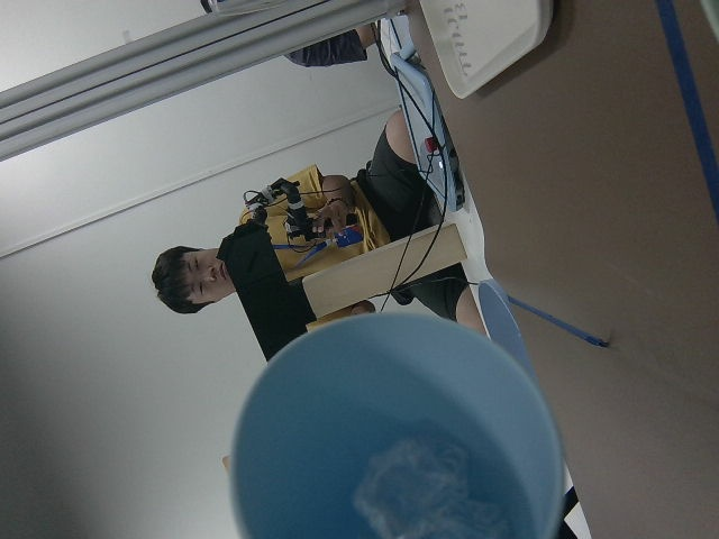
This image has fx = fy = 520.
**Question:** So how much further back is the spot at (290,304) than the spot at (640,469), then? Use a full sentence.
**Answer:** Behind the spot at (640,469), at a greater camera distance, sits the spot at (290,304), by 77.4 cm.

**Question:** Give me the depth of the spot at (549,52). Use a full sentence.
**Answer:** The distance from the camera to the spot at (549,52) comes out to 34.0 cm.

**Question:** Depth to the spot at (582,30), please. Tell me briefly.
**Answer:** The spot at (582,30) is at a depth of 29.7 cm.

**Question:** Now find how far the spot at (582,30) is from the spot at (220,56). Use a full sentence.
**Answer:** Going straight from the spot at (220,56) to the spot at (582,30) covers 41.8 cm.

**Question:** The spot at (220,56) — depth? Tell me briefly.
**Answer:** The spot at (220,56) is at a depth of 58.7 cm.

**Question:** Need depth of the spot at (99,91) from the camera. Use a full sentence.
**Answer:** From the lens, the spot at (99,91) is about 58.4 cm away.

